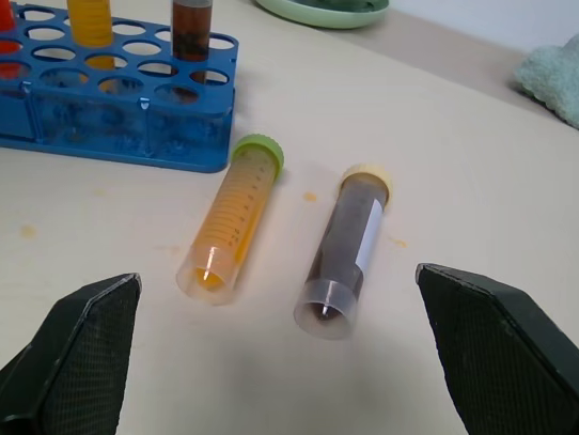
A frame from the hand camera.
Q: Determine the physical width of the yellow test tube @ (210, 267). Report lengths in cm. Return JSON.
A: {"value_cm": 3}
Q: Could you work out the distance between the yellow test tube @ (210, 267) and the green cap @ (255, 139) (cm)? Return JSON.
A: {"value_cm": 10}
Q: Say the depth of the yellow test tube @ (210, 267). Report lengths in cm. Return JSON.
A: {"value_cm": 20}
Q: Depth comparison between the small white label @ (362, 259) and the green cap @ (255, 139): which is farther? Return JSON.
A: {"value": "green cap"}
